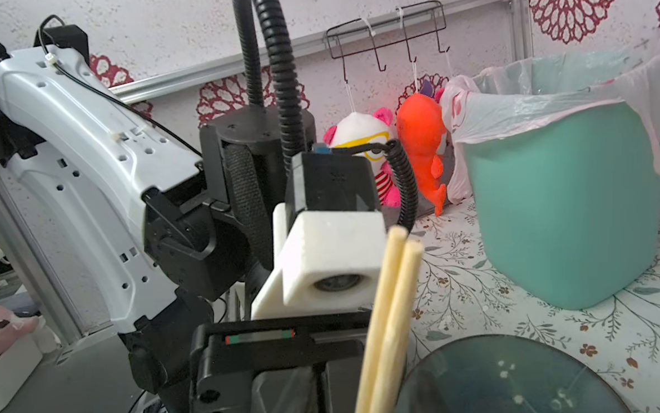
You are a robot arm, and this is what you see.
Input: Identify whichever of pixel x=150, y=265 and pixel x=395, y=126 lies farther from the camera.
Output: The more distant is pixel x=395, y=126.
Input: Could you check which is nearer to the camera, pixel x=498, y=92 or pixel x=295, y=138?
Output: pixel x=295, y=138
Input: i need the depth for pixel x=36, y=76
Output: It's about 32.0 cm away.
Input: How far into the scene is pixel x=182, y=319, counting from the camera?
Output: The depth is 43.4 cm.
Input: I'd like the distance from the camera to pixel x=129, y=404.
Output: I'd say 55.2 cm.
